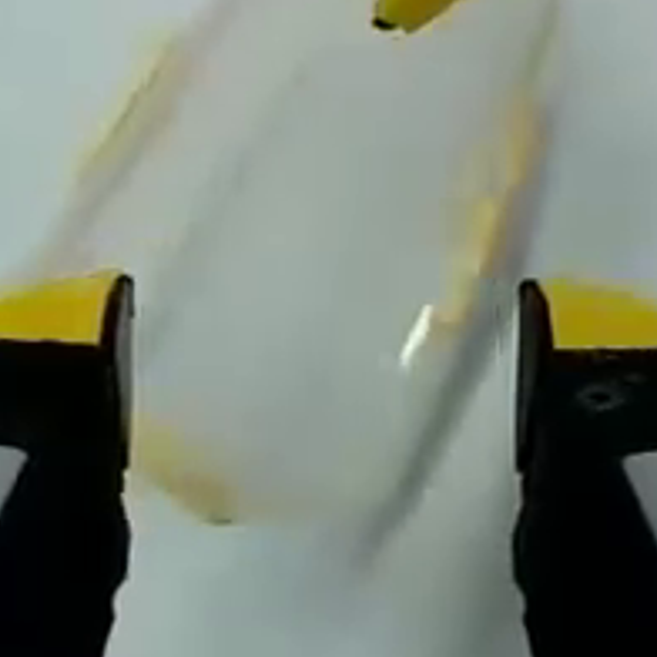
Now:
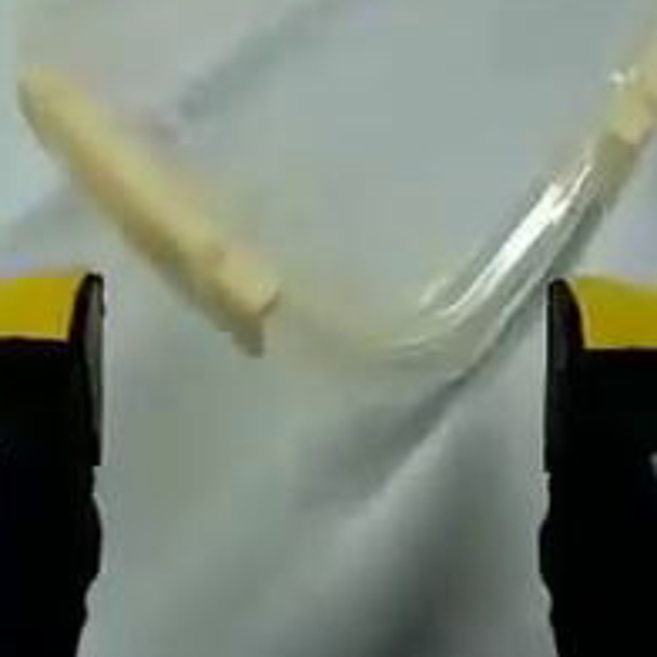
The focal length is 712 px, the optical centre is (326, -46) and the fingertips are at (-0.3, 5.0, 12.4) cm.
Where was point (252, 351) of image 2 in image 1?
[224, 521]
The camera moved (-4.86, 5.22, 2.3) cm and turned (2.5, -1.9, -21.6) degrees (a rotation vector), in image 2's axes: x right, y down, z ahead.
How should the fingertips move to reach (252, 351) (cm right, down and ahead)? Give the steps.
In image 1: (224, 521)
Lens distortion: too large to triangulate
Depth ≈ 10.6 cm
Right of the camera ≈ -1.2 cm
Down from the camera ≈ 6.7 cm
Offset = (right, down, depth) − fingertips = (-1.2, 6.7, 10.6) − (-0.3, 5.0, 12.4) = (-0.9, 1.7, -1.8) cm
If I closed now, would that point be between the fingertips? maybe
